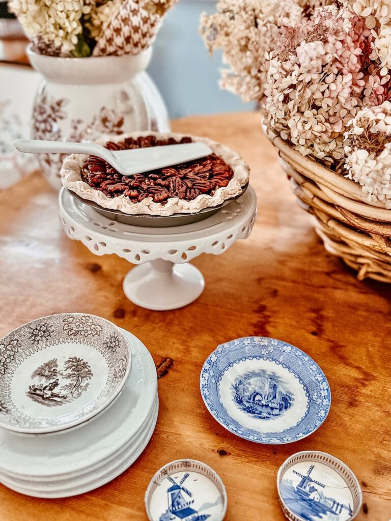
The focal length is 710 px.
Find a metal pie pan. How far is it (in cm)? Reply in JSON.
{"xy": [157, 219], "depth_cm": 89.3}
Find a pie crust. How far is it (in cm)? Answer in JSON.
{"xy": [148, 202], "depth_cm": 87.6}
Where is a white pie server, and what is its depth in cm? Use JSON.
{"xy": [121, 156], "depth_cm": 96.5}
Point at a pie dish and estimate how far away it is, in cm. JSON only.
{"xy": [161, 181], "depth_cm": 92.4}
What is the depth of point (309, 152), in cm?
91.1
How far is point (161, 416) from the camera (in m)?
0.847
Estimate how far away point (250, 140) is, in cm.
147.7
